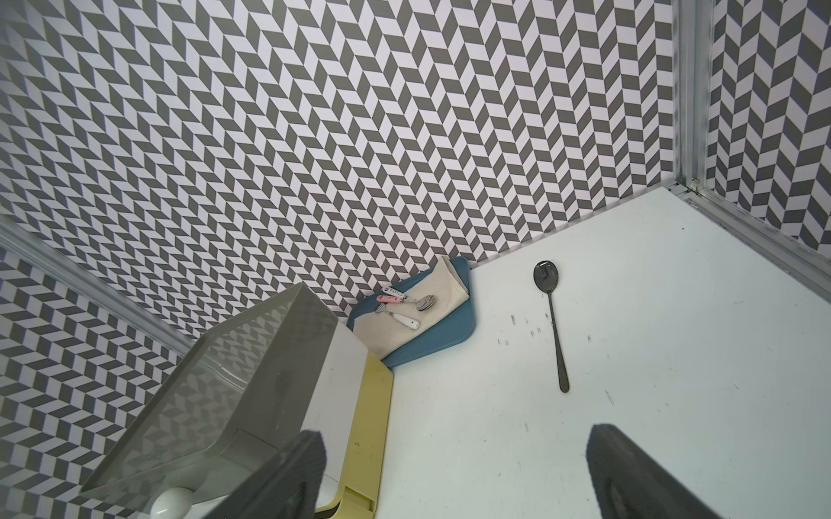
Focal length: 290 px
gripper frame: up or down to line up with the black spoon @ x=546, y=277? down
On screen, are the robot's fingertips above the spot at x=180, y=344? no
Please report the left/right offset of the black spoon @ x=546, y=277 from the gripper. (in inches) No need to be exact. 7 in right
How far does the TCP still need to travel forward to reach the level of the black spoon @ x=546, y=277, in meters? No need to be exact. 0.35 m
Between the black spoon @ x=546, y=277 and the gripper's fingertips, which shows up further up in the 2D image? the black spoon @ x=546, y=277
